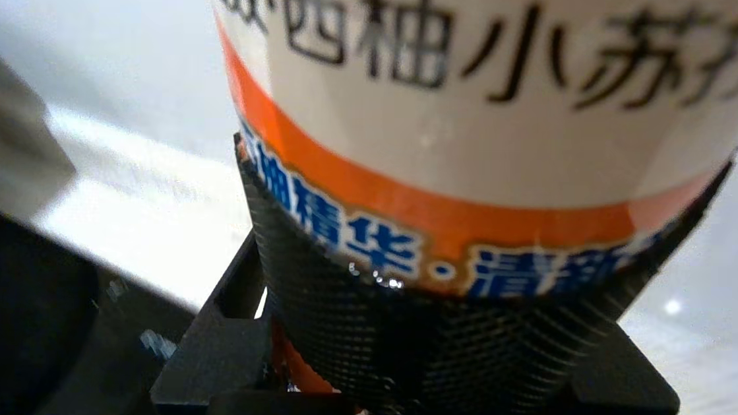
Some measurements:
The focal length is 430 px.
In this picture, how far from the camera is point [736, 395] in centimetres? 21.3
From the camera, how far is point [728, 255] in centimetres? 19.2
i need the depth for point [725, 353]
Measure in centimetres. 21.3
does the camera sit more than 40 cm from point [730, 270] No.
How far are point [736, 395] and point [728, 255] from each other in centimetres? 7.7
